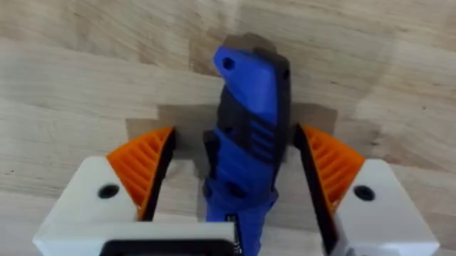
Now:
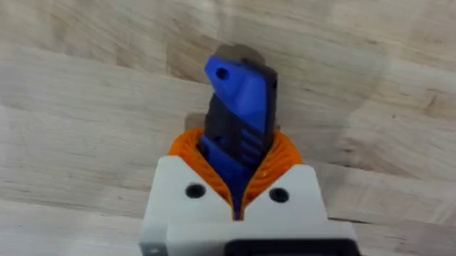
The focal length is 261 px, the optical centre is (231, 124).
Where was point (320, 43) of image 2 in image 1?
[348, 33]
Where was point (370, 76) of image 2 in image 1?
[400, 66]
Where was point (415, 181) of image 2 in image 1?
[444, 174]
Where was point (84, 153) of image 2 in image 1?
[109, 150]
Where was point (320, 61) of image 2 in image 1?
[348, 52]
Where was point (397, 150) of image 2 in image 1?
[427, 142]
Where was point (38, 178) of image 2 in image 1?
[66, 175]
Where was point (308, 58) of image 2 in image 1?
[335, 50]
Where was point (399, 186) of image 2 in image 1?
[428, 179]
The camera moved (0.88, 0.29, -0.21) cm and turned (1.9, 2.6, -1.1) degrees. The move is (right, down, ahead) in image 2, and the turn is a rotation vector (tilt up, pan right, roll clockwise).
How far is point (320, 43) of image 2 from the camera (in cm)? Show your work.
In image 1: (348, 33)
Lens distortion: small
With the camera's turn undone = (348, 33) rotated by (-1.9, -2.6, 1.1) degrees = (334, 46)
Disparity in x = 334 - 320 = 14 px
Pixels from centre = 334 - 231 = 103 px
Depth = (focal length * move right - pixels from centre * move ahead) / disparity = (261 * 0.88 - 103 * (-0.21)) / 14 = (229.68 - (-21.63)) / 14 = 251.31 / 14 = 18.0 cm
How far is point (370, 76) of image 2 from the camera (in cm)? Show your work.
In image 1: (400, 66)
Lens distortion: small
With the camera's turn undone = (400, 66) rotated by (-1.9, -2.6, 1.1) degrees = (384, 80)
Disparity in x = 384 - 370 = 14 px
Pixels from centre = 384 - 231 = 153 px
Depth = (focal length * move right - pixels from centre * move ahead) / disparity = (261 * 0.88 - 153 * (-0.21)) / 14 = (229.68 - (-32.13)) / 14 = 261.81 / 14 = 18.7 cm
